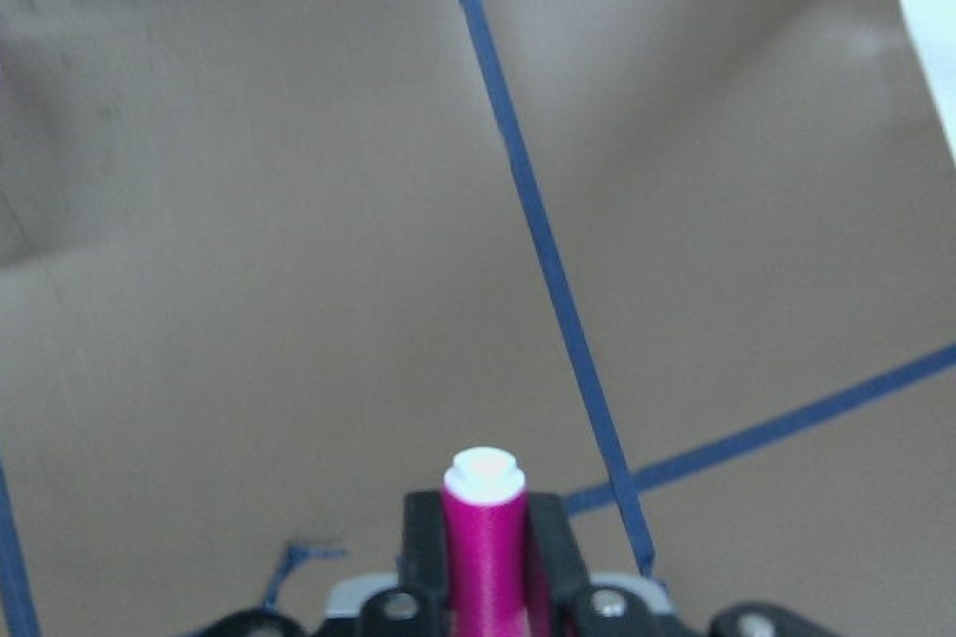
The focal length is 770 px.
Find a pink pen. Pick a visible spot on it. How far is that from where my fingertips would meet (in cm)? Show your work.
Where the fingertips would meet: at (484, 548), depth ≈ 16.0 cm
Pink pen: at (483, 492), depth ≈ 13.6 cm
Forward = object depth - fingertip depth = 13.6 - 16.0 = -2.4 cm
Right of the fingertips ≈ -0.2 cm
Down from the fingertips ≈ -1.9 cm
Distance = √(forward² + right² + down²) = √((-2.4)² + (-0.2)² + (-1.9)²) = 3.1 cm
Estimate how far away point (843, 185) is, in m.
0.381
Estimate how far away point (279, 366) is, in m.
0.309
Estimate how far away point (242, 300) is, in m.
0.310
